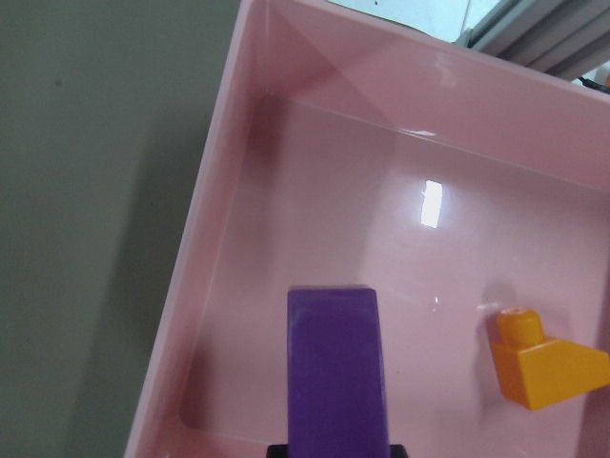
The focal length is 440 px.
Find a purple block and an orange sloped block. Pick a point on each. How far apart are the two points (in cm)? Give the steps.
Purple block: at (337, 420), depth ≈ 14.3 cm
Orange sloped block: at (543, 371), depth ≈ 27.9 cm
Gap in the image plane ≈ 14.2 cm
Depth gap = 27.9 − 14.3 = 13.6 cm
Straight-line distance = √(gap in the image plane² + depth gap²) = √(14.2² + 13.6²) = 19.7 cm
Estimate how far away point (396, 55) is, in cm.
22.5
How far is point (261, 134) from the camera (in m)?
0.298
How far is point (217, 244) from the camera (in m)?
0.287
